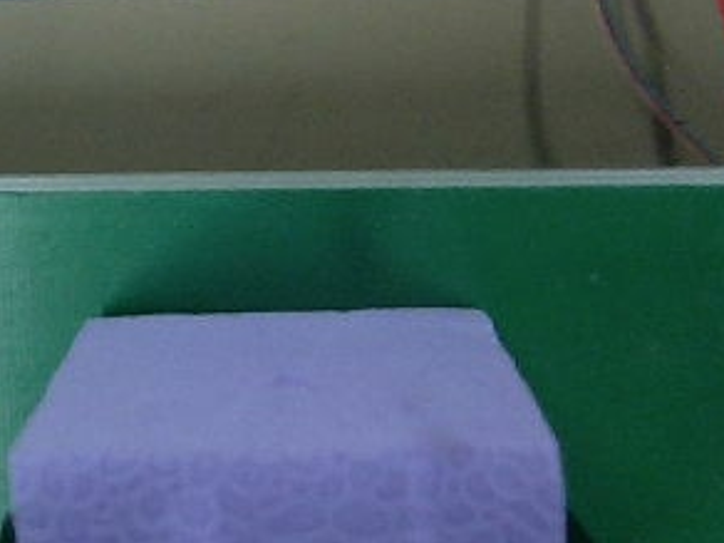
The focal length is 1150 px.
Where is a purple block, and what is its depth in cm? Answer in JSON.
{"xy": [286, 534], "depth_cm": 12.7}
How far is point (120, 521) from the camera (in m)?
0.13
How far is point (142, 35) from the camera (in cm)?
25.2
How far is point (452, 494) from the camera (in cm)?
12.6
